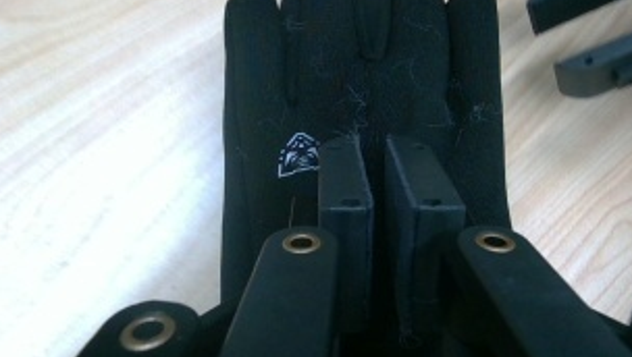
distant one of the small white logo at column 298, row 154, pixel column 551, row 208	pixel column 551, row 208
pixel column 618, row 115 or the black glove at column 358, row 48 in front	the black glove at column 358, row 48
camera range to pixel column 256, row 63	13.6 centimetres
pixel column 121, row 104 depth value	18.4 centimetres
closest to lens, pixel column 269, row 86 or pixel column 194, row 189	pixel column 269, row 86
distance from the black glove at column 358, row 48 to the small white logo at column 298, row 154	3.8 centimetres
